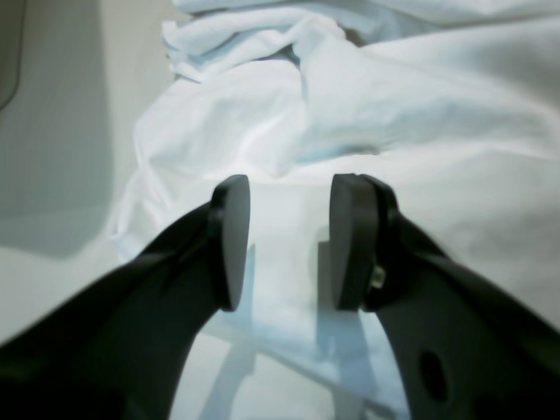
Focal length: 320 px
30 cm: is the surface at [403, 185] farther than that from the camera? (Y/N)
N
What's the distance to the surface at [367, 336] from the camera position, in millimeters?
174 mm
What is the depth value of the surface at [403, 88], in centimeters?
18.9 cm
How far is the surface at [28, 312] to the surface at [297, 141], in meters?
0.233 m
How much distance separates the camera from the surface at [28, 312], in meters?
0.243 m
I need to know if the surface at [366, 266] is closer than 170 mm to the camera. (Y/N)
Y
